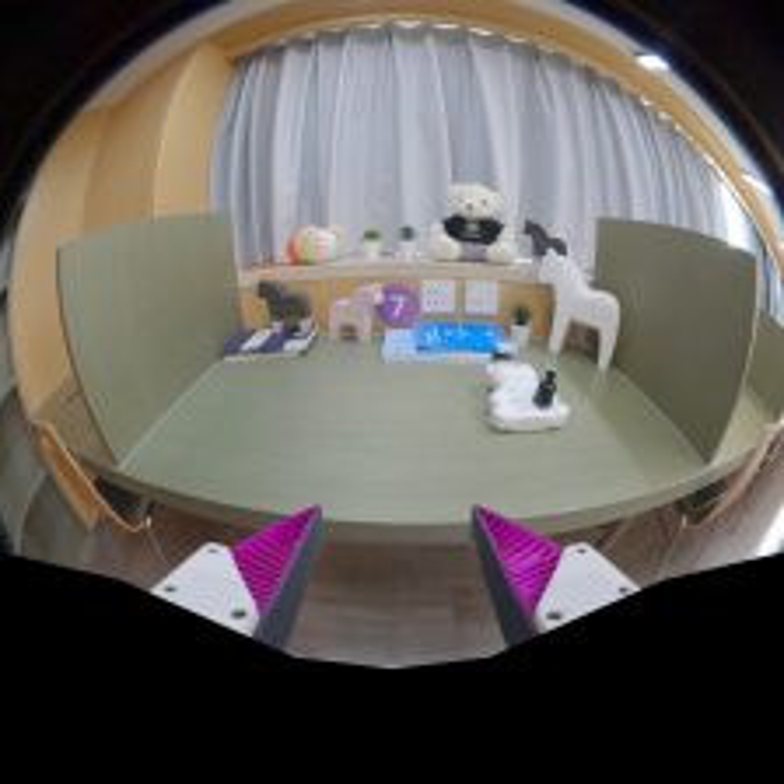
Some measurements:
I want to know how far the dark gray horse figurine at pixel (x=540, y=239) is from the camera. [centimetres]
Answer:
73.3 centimetres
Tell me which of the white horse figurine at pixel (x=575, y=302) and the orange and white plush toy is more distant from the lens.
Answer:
the orange and white plush toy
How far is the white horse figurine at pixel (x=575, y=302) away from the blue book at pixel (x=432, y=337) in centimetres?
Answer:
37.0 centimetres
